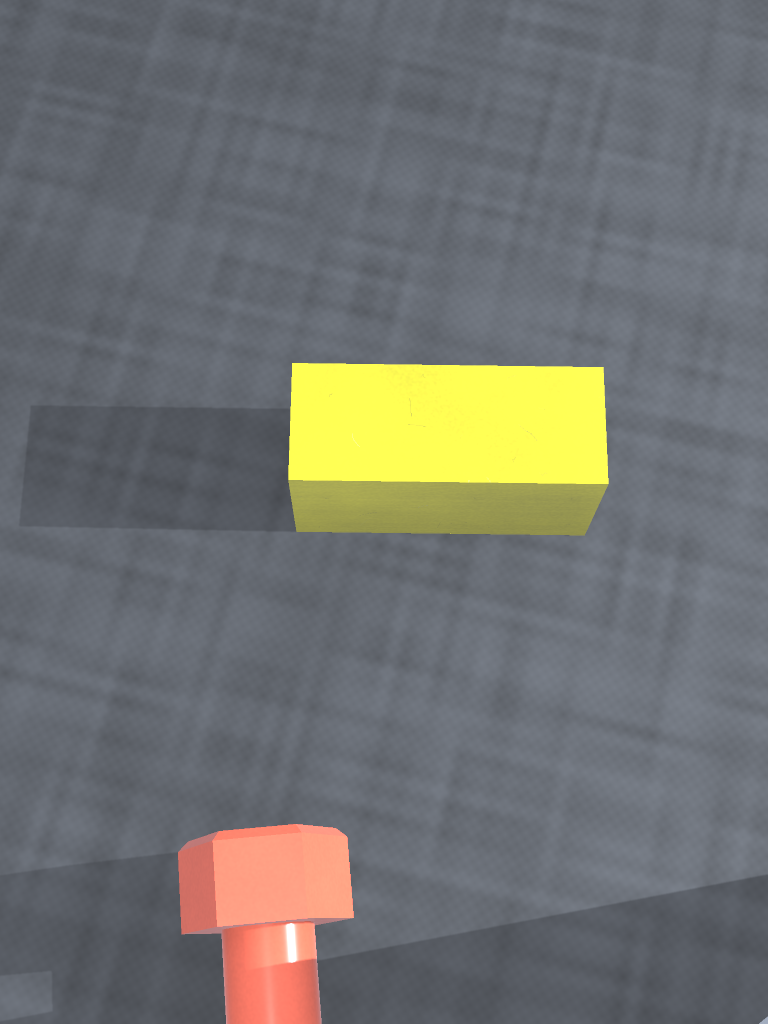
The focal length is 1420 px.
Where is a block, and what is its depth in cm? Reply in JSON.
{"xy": [447, 448], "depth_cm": 31.0}
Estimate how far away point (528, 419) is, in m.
0.31
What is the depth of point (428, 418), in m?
0.31
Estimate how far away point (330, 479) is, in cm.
30.7
